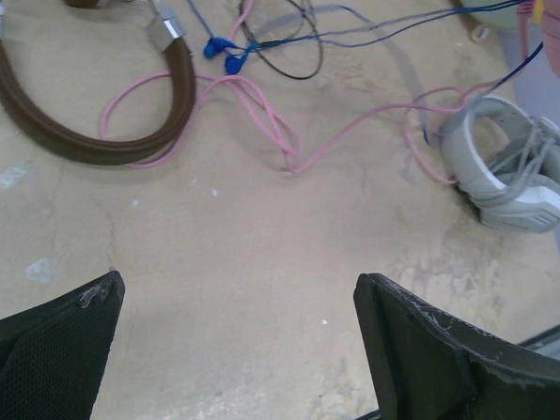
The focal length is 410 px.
Do you know how far the fingertips are from the brown headphones seen at column 89, row 150?
Answer: The gap is 7.8 inches.
